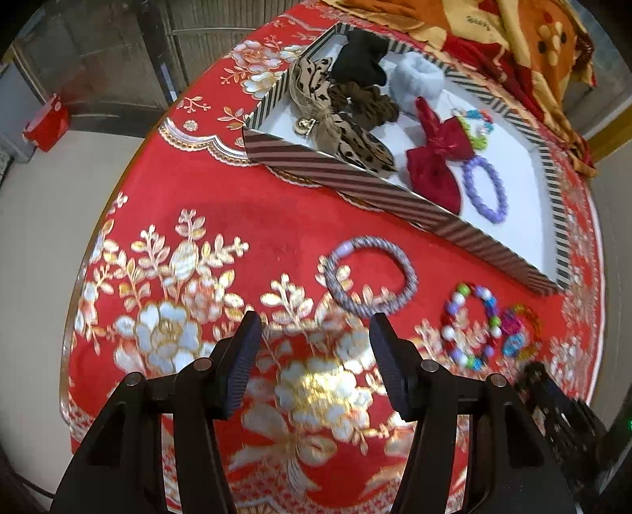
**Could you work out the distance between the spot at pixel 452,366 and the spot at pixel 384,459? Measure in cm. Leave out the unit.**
8.9

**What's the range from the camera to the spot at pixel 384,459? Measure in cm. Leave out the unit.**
13.2

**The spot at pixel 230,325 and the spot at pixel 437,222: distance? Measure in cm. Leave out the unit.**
15.4

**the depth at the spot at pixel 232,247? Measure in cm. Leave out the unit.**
15.4

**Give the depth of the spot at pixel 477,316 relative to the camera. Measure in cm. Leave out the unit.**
16.8

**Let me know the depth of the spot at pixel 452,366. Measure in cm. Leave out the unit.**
15.5

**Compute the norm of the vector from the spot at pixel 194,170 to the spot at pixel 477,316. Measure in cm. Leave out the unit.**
25.1

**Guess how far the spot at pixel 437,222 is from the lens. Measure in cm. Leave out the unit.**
15.7

